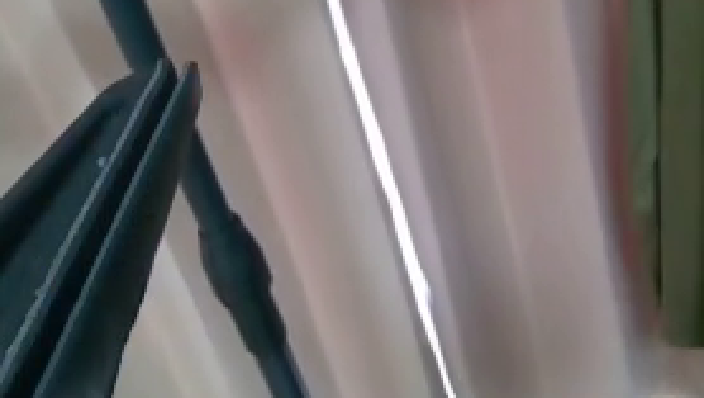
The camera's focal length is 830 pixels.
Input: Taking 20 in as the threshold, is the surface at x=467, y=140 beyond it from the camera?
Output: yes
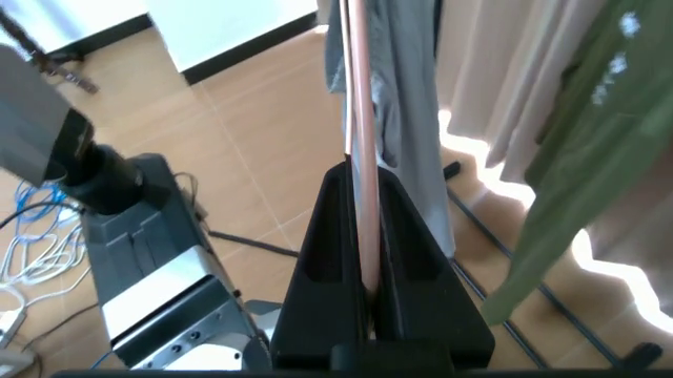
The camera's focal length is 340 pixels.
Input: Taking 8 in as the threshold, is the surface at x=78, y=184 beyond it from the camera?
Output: yes
